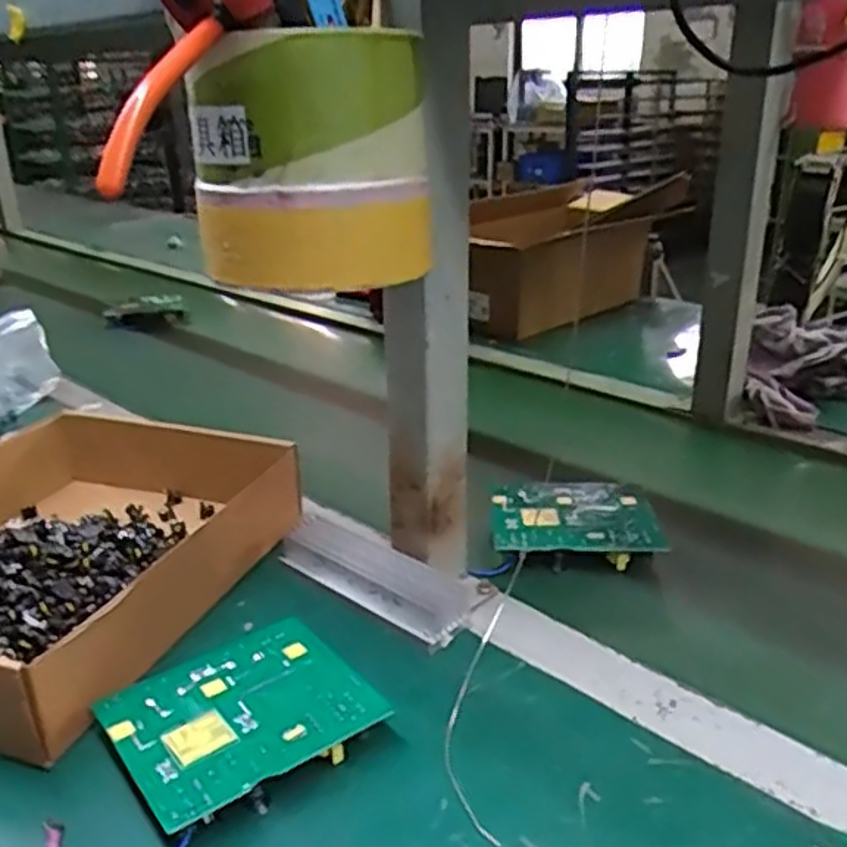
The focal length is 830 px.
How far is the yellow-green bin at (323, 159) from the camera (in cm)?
42.5
